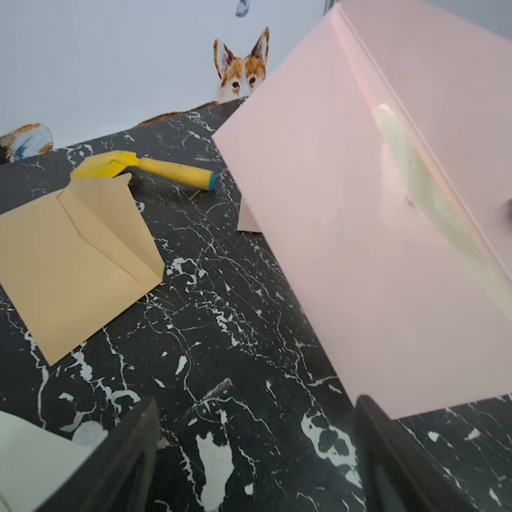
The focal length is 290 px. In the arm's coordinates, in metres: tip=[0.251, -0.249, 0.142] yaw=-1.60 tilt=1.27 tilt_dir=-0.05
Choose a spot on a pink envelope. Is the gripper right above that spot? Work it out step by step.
Pink envelope: at (343, 248)
Going straight down, the gripper lands at: (244, 487)
Error right in the picture ≈ 0.051 m
Error up in the picture ≈ 0.086 m
Picture right, in the arm's axes = (cos(yaw), sin(yaw)) = (cos(-1.60), sin(-1.60)) = (-0.029, -1.000)
Picture up, in the arm's axes = (-sin(yaw), cos(yaw)) = (1.000, -0.029)
Move = error right * picture right + error up * picture up = 0.051 * (-0.029, -1.000) + 0.086 * (1.000, -0.029) = (0.085, -0.053) m
New position = tip + move = (0.251, -0.249) + (0.085, -0.053) = (0.336, -0.302) m
Distance to move = sqrt(0.085^2 + (-0.053)^2) = 0.100 m
Lined up (within 0.02 m)? 0.100 >= 0.02, so no
